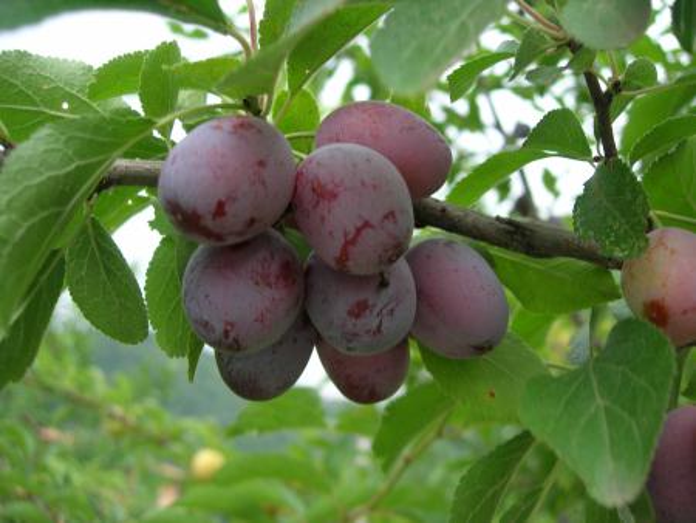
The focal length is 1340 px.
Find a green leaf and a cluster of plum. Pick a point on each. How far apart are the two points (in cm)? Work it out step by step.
Green leaf: pixel (607, 412), depth ≈ 39.9 cm
Cluster of plum: pixel (342, 260), depth ≈ 41.2 cm
Offset across the image ≈ 9.1 cm
Depth offset = 41.2 - 39.9 = 1.3 cm
Distance = sqrt(offset across the image^2 + depth offset^2) = sqrt(9.1^2 + 1.3^2) = 9.2 cm
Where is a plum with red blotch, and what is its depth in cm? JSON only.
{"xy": [228, 180], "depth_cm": 39.7}
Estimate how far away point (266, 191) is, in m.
0.402
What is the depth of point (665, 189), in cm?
51.0
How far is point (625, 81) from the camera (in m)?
0.487
